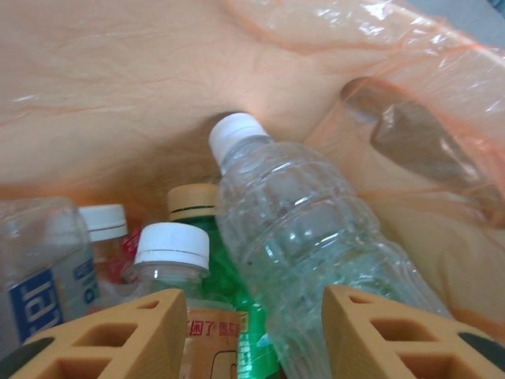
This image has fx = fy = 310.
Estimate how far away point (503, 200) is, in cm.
12.0
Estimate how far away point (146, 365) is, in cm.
6.2
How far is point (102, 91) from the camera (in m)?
0.13
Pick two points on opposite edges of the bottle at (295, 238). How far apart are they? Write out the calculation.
True size ≈ 5.3 cm
Endpoints: (238, 268), (363, 203)
Size in the image = √((363 - 238)² + (268 - 203)²) = 141 px
